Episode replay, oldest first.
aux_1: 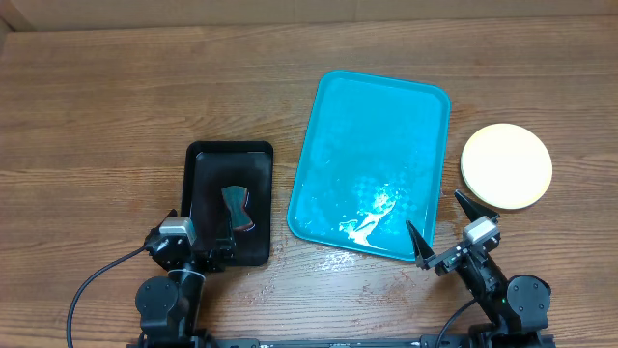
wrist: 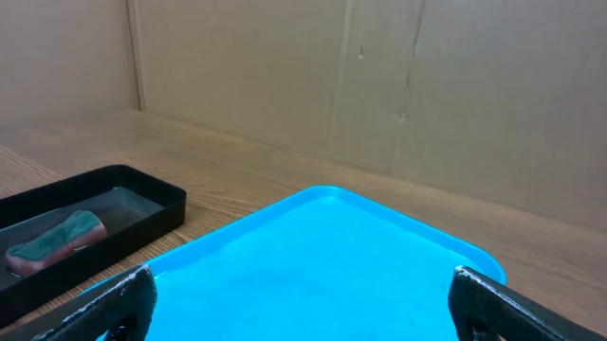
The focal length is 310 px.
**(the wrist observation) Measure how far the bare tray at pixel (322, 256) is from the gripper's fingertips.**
30.1 centimetres

